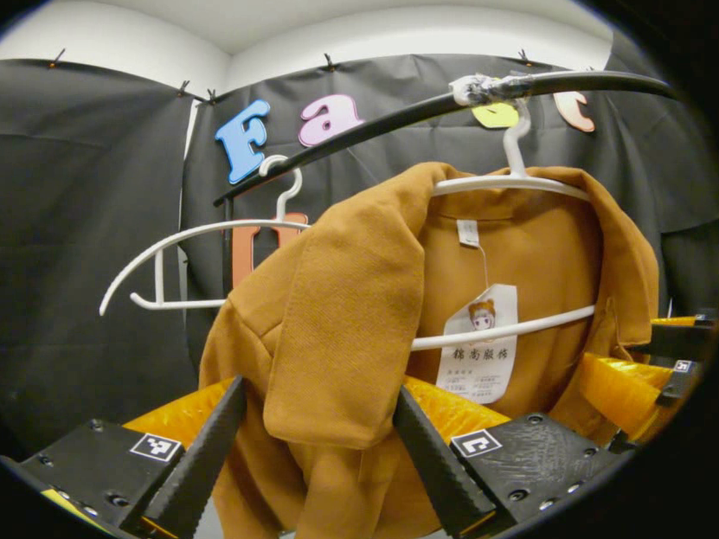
| the spot at pixel (479,119) to the mustard-brown jacket at (359,304) straight line | 78.7 centimetres |
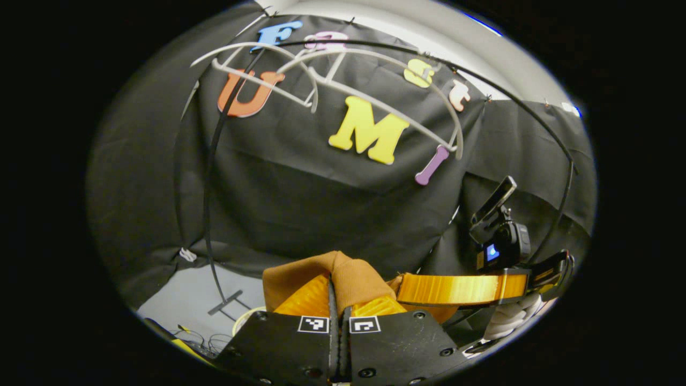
| the brown cloth garment at (351,279) to the black curved rail at (210,160) straight line | 43.6 centimetres |
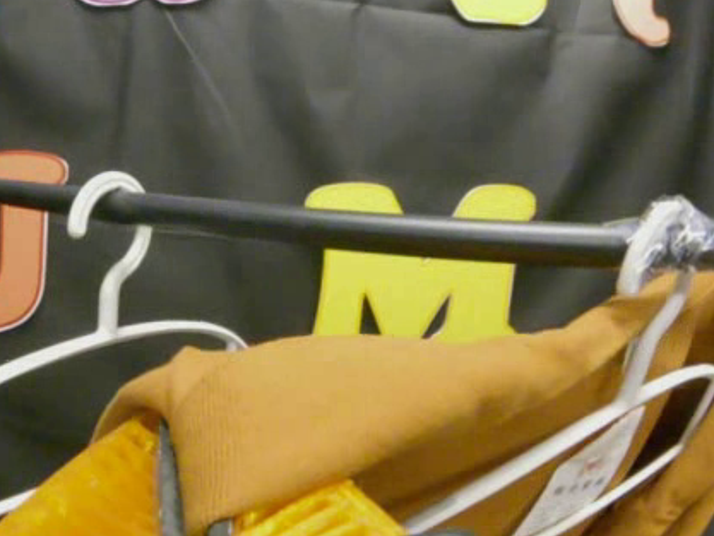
| the spot at pixel (392,29) to the spot at pixel (223,50) straight line | 23.3 centimetres |
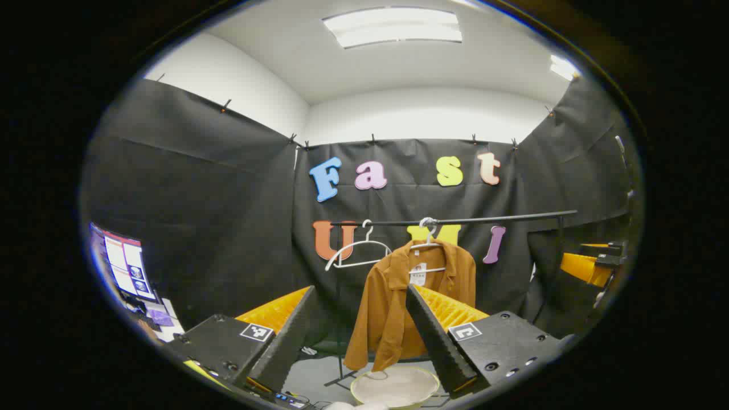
| the brown shirt at (393,307) to the black rail at (455,221) straight line | 33.0 centimetres |
